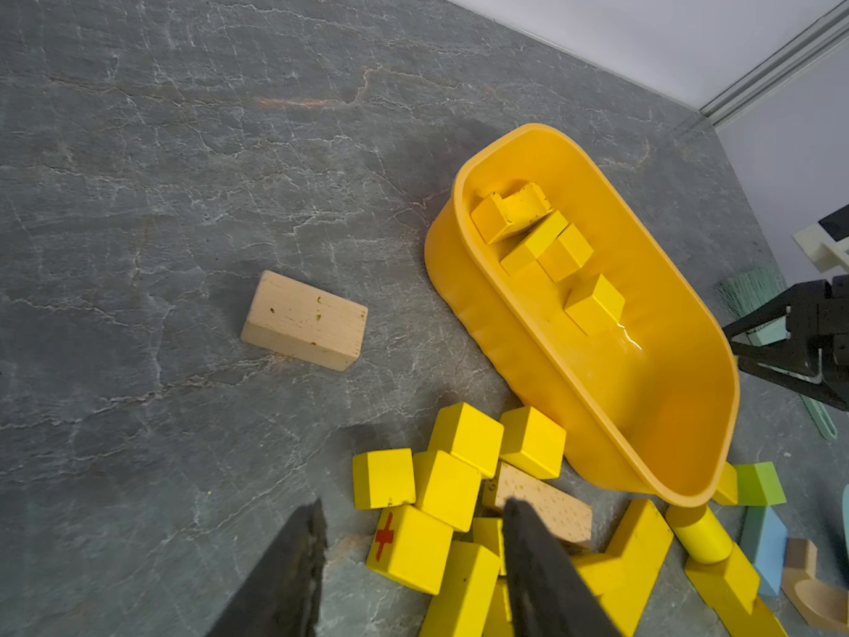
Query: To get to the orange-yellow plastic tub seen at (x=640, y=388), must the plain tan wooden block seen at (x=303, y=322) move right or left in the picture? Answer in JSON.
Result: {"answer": "right"}
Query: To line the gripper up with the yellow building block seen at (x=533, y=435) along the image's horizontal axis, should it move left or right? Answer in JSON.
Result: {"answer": "right"}
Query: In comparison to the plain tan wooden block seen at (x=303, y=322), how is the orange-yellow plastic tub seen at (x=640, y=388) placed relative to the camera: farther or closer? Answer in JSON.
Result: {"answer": "farther"}
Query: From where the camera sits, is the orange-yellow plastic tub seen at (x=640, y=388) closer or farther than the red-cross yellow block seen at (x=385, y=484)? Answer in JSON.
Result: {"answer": "farther"}
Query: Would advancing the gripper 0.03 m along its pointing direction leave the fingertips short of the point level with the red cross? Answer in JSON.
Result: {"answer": true}
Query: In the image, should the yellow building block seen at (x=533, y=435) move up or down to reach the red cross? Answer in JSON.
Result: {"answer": "down"}
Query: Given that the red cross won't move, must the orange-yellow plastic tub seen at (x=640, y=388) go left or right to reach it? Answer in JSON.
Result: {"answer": "left"}
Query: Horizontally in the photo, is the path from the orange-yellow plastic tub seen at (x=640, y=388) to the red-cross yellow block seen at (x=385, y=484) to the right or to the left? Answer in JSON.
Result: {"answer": "left"}
